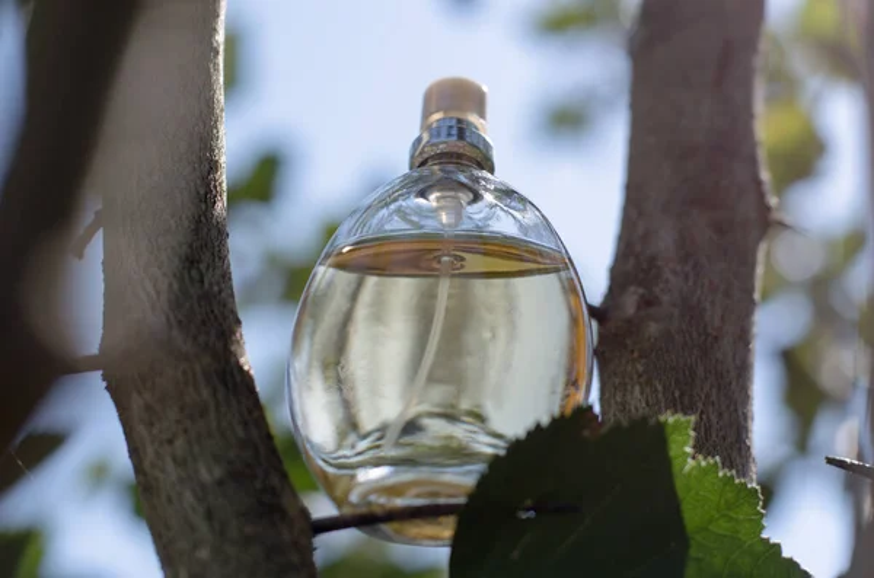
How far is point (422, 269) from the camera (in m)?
0.320
